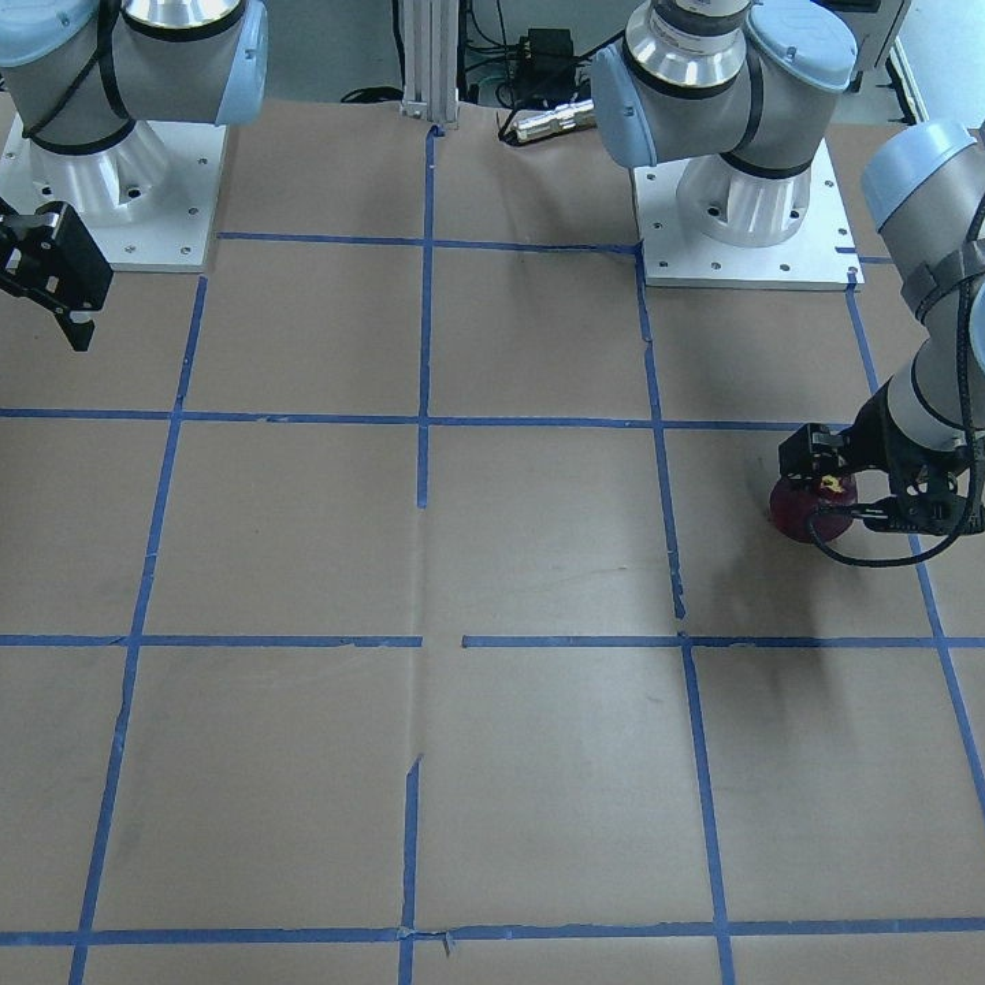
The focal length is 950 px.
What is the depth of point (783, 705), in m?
0.838
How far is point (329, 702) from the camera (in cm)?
82.2
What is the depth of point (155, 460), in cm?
93.7
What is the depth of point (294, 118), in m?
1.179
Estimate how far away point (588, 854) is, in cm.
76.9
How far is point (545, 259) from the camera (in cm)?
109.0
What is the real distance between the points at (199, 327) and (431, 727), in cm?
50.7
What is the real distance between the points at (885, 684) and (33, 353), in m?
0.900
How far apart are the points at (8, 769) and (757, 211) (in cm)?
92.3
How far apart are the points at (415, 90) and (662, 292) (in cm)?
39.7
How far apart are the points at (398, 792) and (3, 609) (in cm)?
39.3
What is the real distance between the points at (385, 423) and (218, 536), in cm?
19.9
